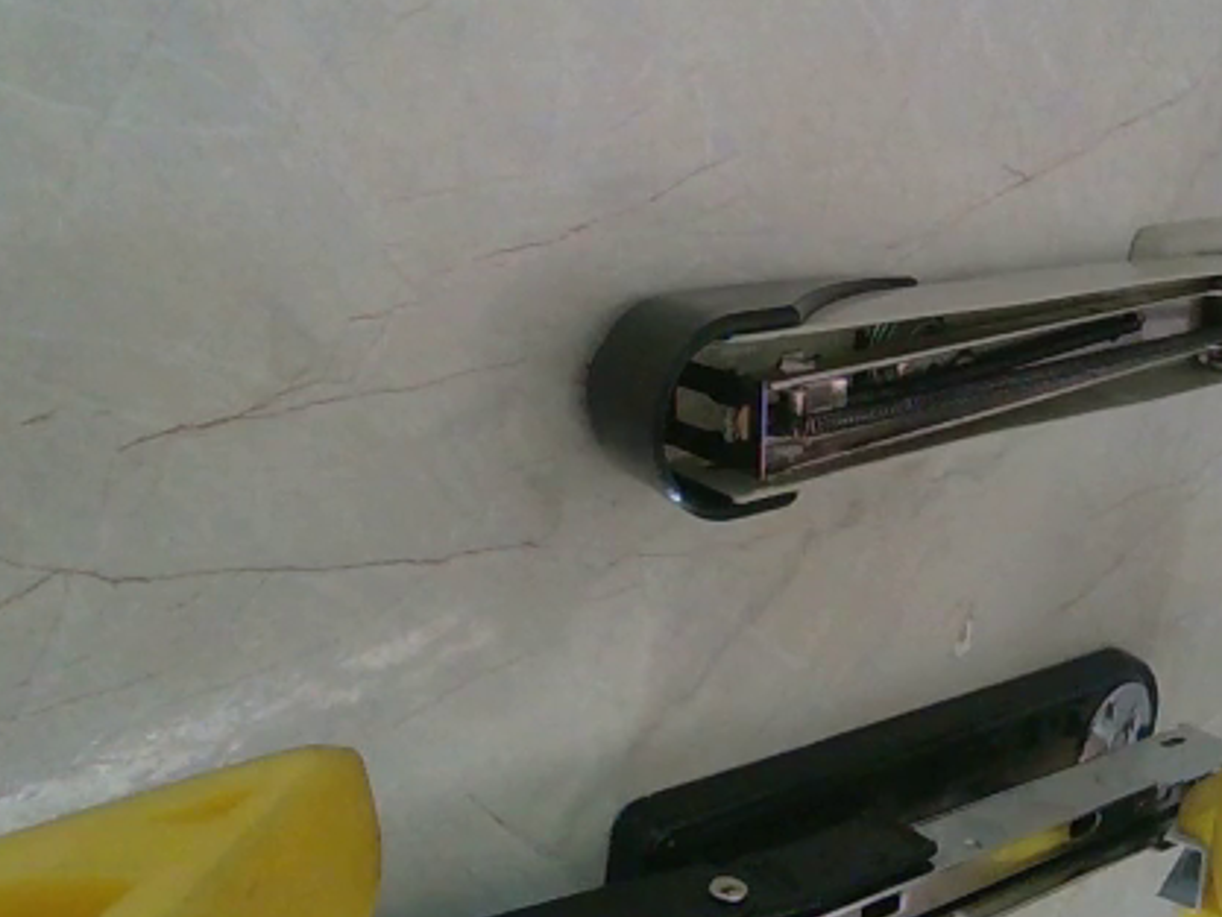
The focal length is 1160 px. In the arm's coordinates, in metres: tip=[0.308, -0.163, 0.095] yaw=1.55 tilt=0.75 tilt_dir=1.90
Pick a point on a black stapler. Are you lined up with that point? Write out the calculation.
Black stapler: pixel (860, 854)
Going straight down, the gripper lands at: (397, 548)
Error right in the image ≈ 0.065 m
Error up in the image ≈ -0.066 m
Image right, in the arm's axes = (cos(yaw), sin(yaw)) = (cos(1.55), sin(1.55)) = (0.021, 1.000)
Image up, in the arm's axes = (-sin(yaw), cos(yaw)) = (-1.000, 0.021)
Move = error right × image right + error up × image up = 0.065 × (0.021, 1.000) + (-0.066) × (-1.000, 0.021) = (0.067, 0.064) m
Target = tip + move = (0.308, -0.163) + (0.067, 0.064) = (0.375, -0.099) m
Distance to move = √(0.067² + 0.064²) = 0.093 m
Lined up (within 0.02 m)? 0.093 ≥ 0.02, so no
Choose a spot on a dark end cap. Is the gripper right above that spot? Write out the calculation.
Dark end cap: pixel (637, 388)
Going straight down, the gripper lands at: (397, 548)
Error right in the image ≈ 0.027 m
Error up in the image ≈ 0.021 m
Image right, in the arm's axes = (cos(yaw), sin(yaw)) = (cos(1.55), sin(1.55)) = (0.021, 1.000)
Image up, in the arm's axes = (-sin(yaw), cos(yaw)) = (-1.000, 0.021)
Move = error right × image right + error up × image up = 0.027 × (0.021, 1.000) + 0.021 × (-1.000, 0.021) = (-0.020, 0.027) m
Target = tip + move = (0.308, -0.163) + (-0.020, 0.027) = (0.288, -0.136) m
Distance to move = √((-0.020)² + 0.027²) = 0.034 m
Lined up (within 0.02 m)? 0.034 ≥ 0.02, so no
